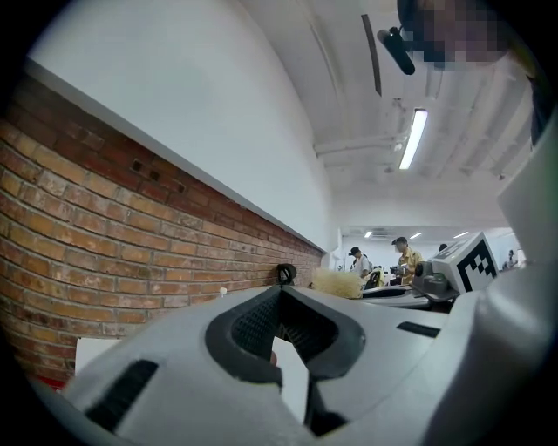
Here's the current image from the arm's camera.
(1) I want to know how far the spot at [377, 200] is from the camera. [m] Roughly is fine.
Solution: 2.81 m.
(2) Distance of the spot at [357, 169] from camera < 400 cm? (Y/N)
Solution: Y.
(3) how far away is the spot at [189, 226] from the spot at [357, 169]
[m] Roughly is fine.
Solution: 3.17 m.
